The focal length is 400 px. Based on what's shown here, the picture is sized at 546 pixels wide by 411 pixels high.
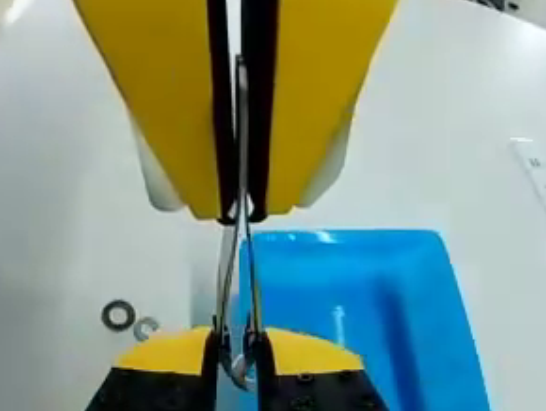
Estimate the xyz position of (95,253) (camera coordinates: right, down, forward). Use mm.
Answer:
(-108, 32, 228)

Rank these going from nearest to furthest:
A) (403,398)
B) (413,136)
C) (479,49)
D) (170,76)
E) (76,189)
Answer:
(170,76) < (403,398) < (76,189) < (413,136) < (479,49)

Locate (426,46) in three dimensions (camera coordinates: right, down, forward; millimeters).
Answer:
(219, -215, 497)

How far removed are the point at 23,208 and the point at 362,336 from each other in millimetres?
234

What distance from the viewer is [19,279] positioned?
203 millimetres

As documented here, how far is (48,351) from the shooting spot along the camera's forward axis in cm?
18.5

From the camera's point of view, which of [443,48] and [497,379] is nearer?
[497,379]

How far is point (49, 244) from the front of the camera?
22.3 cm

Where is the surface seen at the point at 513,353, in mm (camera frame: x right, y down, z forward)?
(179, 116, 245)

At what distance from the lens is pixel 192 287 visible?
9.12 inches

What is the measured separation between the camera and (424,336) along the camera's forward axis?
22.2cm

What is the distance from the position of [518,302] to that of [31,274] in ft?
1.15

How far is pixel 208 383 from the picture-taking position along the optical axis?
0.09m

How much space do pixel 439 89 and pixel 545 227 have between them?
20.3 cm

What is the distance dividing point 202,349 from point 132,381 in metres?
0.02

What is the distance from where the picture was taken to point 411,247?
0.757ft

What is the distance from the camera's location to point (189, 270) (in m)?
0.24

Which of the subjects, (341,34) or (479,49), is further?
(479,49)

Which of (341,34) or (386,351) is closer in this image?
(341,34)

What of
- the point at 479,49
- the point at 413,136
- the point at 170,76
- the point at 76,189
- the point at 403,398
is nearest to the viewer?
the point at 170,76

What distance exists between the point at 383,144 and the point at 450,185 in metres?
0.07

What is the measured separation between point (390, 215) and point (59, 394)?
0.836 feet

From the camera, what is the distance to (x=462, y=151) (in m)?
0.37
